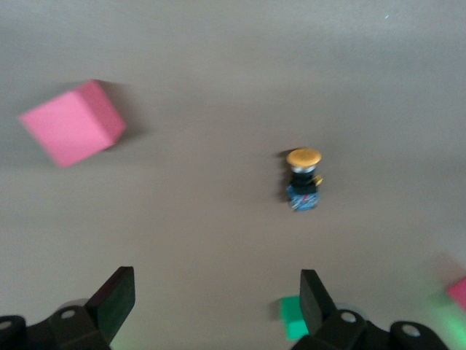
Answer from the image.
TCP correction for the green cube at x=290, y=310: Right: 0.10 m; down: 0.19 m.
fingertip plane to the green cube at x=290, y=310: 0.31 m.
